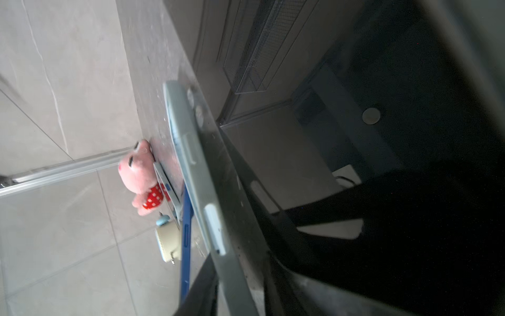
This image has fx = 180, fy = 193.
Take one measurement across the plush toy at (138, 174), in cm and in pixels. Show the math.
True size ~ 18.6 cm
Edges: (131, 151), (151, 212)
Size in pixels = sqrt((151 - 131)**2 + (212 - 151)**2) = 64 px
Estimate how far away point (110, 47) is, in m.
0.36
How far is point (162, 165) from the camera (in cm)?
37.1
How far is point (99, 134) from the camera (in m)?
0.57
